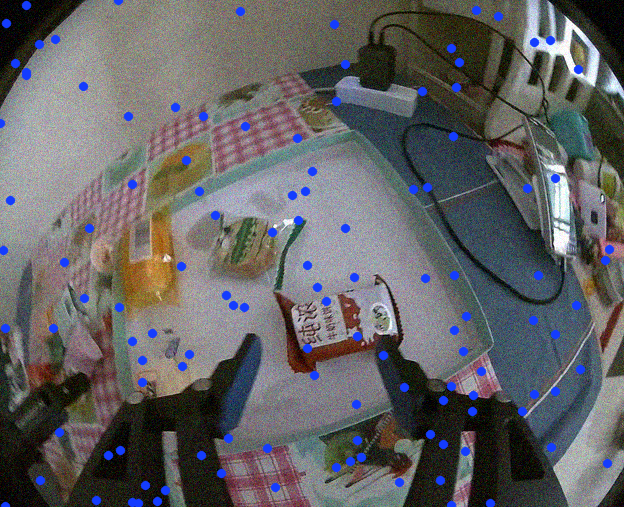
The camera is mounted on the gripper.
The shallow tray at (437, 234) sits 6 inches from the camera.
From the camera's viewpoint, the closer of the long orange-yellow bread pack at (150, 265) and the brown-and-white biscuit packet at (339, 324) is the brown-and-white biscuit packet.
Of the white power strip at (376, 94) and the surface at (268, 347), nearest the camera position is the surface at (268, 347).
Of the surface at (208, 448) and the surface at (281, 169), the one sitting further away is the surface at (281, 169).
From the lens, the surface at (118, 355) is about 6 inches away.
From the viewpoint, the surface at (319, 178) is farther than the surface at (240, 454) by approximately 3 inches.
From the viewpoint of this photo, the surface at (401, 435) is 5 inches away.
